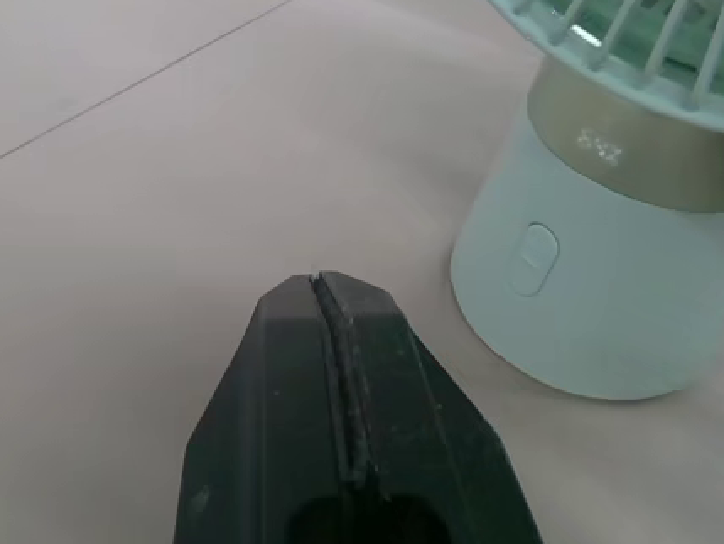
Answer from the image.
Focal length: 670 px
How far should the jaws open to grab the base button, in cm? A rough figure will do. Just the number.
1
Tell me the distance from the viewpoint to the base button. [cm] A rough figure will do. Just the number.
17
